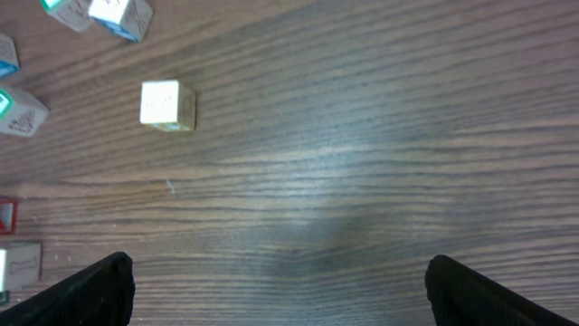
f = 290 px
lateral offset of the block at x=167, y=99 from the gripper fingers in inches? Roughly is fine.
=> The horizontal offset in the image from the tool tip to the block at x=167, y=99 is 3 inches to the left.
How far is it, along the gripper's heading, from the fingertips to the block at x=167, y=99 in inches? Roughly is fine.
=> The axial distance from the jaws to the block at x=167, y=99 is 5 inches.
how far is the block at x=167, y=99 off the gripper line vertically in the hand cam
Report lengths in inches. Roughly is fine.
=> In the wrist camera image, the vertical offset of the block at x=167, y=99 from the gripper's pointing line is 1 inch up.
